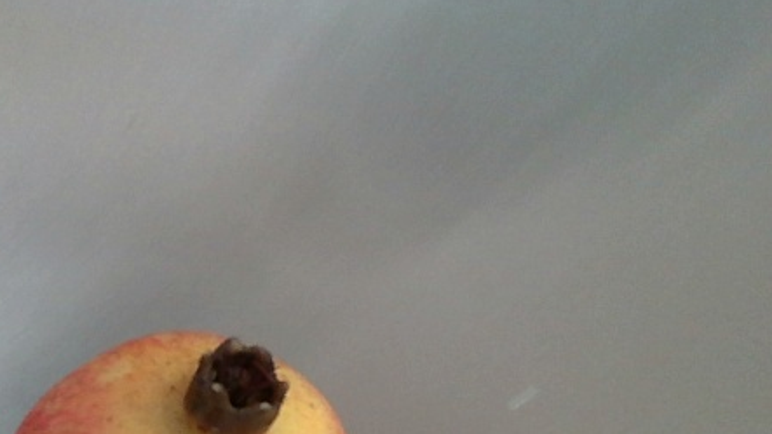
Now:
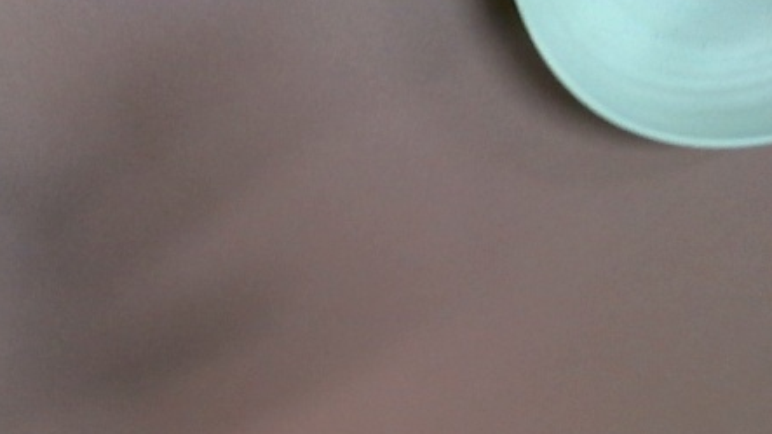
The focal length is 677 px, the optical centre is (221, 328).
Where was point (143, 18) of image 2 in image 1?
out of view
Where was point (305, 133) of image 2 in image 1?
out of view
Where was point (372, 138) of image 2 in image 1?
out of view
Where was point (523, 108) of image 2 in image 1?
out of view
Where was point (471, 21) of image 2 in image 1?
out of view
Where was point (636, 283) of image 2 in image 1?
out of view
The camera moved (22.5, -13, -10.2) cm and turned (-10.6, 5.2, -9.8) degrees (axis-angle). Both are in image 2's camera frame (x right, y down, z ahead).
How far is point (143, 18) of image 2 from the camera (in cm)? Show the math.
Same point in image 1: out of view, so can't triangulate
Depth by eye ≈ 27.8 cm
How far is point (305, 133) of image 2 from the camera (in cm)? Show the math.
Same point in image 1: out of view, so can't triangulate
Depth by eye ≈ 30.2 cm
